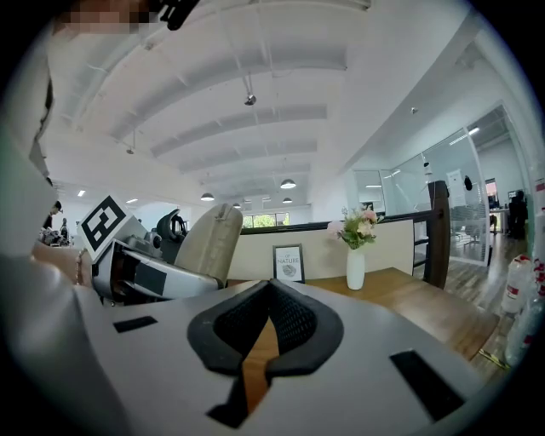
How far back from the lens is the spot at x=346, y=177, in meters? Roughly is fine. Roughly 3.05 meters.
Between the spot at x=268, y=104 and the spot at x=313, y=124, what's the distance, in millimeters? It's about 1326 millimeters.
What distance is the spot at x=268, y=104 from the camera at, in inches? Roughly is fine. Its depth is about 93 inches.
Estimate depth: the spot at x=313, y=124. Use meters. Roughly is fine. Somewhere near 2.93 meters.
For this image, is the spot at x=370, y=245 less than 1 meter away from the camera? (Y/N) Y.
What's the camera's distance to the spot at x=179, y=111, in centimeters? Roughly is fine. 206 centimeters.
